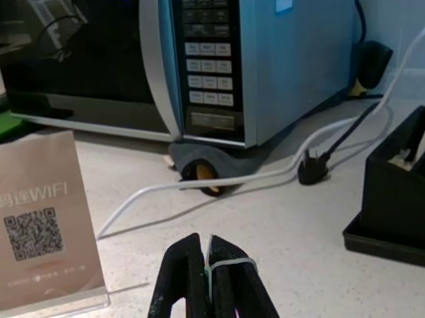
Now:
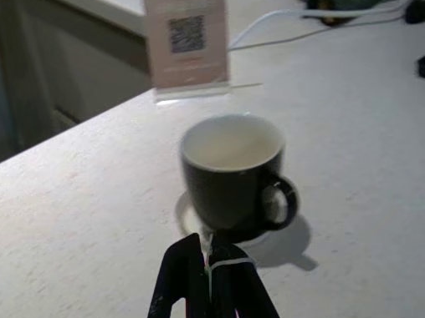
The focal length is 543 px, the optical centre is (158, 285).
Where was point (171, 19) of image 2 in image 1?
[8, 217]
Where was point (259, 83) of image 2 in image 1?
[146, 283]
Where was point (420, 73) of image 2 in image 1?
[348, 246]
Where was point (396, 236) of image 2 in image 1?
out of view
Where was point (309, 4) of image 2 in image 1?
[185, 174]
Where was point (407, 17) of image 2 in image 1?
[300, 178]
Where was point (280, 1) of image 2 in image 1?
[149, 172]
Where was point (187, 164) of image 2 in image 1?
out of view
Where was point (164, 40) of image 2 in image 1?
[2, 245]
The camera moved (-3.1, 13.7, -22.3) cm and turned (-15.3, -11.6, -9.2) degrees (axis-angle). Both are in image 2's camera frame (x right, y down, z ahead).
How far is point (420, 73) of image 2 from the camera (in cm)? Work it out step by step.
In image 1: (348, 246)
Lens distortion: small
With the camera's turn undone = (348, 246) rotated by (15.3, 11.6, 9.2) degrees = (515, 128)
Disparity in x = 515 - 420 = 95 px
Pixels from centre = 515 - 158 = 357 px
Depth = (focal length * move right - pixels from centre * move ahead) / disparity = (543 * (-3.1) - 357 * (-22.3)) / 95 = (-1683.3 - (-7961.1)) / 95 = 6277.8 / 95 = 66.1 cm
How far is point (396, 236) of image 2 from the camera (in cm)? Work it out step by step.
In image 1: out of view, so can't triangulate
Depth by eye: about 50.4 cm
